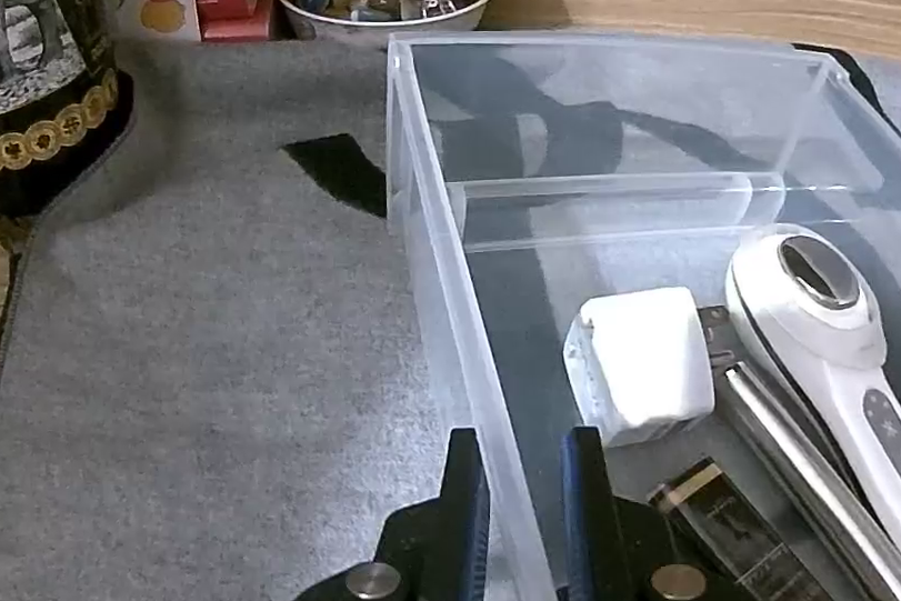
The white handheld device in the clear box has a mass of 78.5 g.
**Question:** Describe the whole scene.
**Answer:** A clear plastic box sits on grey fabric with dark markings, and it holds a white plug adapter, a white handheld device, a shiny metal rod and a small dark packet or box. Black gripper jaws reach in from the bottom of the view, one on each side of the box's wall. Behind it are part of a bowl, something red and a wooden surface, with a dark patterned object at the upper left.

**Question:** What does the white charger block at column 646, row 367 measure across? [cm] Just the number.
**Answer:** 3.7

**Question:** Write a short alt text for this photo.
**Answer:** A gripper straddles the side wall of a clear plastic box holding a few small items on a grey cloth.

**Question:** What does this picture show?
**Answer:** It shows the black jaws of a gripper on either side of a clear box's wall, with a white plug adapter and other objects inside the box.

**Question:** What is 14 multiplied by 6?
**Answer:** 84

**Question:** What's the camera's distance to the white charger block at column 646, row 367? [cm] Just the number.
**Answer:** 17.1

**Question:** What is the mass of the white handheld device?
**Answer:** 78.5 g

